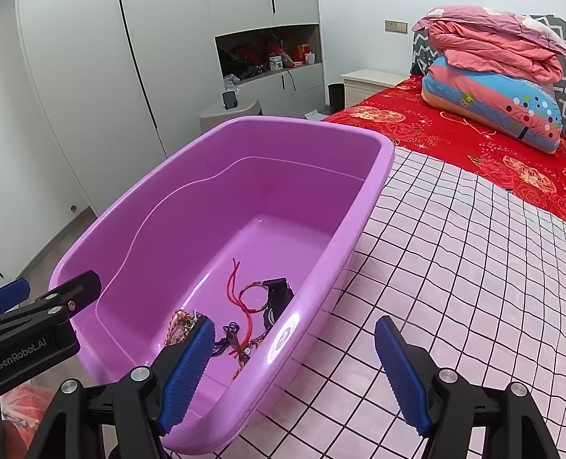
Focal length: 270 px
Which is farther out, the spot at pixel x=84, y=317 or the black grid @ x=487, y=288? The black grid @ x=487, y=288
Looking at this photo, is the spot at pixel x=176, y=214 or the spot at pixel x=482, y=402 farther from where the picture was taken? The spot at pixel x=176, y=214
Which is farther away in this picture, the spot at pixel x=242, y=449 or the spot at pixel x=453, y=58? The spot at pixel x=453, y=58
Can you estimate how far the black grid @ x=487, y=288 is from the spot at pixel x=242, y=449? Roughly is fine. Roughly 415 mm
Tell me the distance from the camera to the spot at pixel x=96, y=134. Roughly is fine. Roughly 1050 mm
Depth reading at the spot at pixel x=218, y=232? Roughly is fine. Roughly 420 mm
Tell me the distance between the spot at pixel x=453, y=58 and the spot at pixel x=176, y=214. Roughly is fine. Roughly 1071 mm
